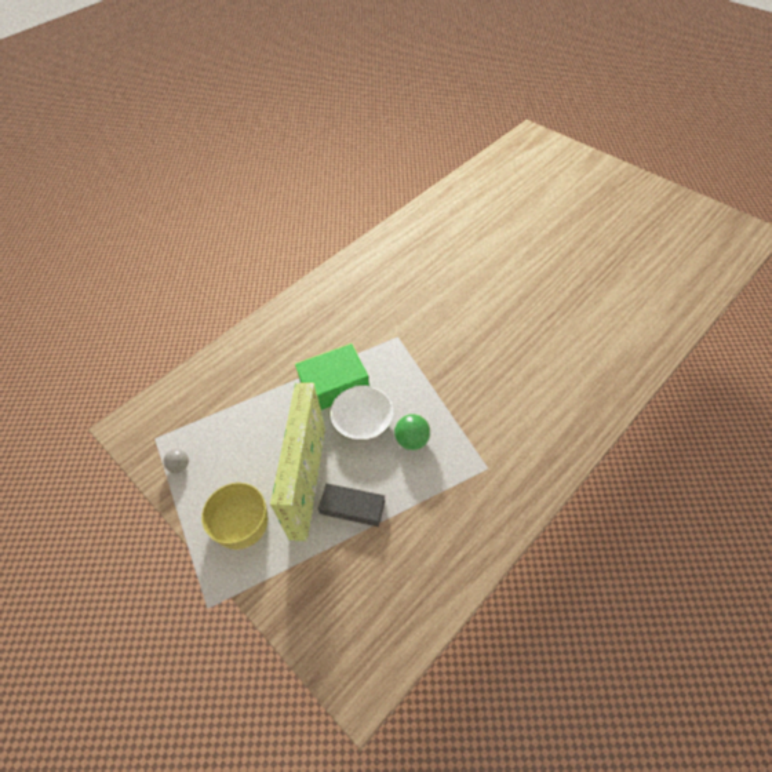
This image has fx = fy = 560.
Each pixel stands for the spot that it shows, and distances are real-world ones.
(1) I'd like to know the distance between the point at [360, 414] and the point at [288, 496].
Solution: About 0.280 m.
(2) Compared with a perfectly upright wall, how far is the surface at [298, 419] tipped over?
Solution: About 89 deg.
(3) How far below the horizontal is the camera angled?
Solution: About 55 deg.
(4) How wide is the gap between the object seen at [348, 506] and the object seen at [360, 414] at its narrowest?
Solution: About 0.087 m.
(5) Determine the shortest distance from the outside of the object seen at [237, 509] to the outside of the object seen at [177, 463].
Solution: About 0.091 m.
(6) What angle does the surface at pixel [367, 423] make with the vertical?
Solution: About 90 deg.
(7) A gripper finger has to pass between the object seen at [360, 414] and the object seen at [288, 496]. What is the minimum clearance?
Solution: About 0.016 m.
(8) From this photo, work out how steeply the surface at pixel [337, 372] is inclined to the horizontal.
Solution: About 0 deg.
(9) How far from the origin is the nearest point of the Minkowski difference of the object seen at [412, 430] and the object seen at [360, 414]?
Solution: About 0.011 m.
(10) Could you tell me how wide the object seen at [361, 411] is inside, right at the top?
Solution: About 0.109 m.
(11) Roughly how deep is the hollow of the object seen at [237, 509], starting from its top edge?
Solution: About 0.038 m.
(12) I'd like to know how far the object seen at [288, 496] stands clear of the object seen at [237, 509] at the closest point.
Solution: About 0.034 m.
